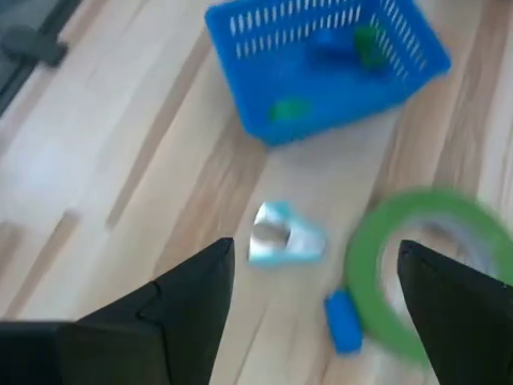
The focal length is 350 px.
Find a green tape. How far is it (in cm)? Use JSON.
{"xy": [423, 203], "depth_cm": 24.7}
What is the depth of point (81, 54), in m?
0.316
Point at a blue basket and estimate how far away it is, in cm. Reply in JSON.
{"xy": [266, 31], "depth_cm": 28.9}
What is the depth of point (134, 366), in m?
0.050
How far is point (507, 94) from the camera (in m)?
0.298
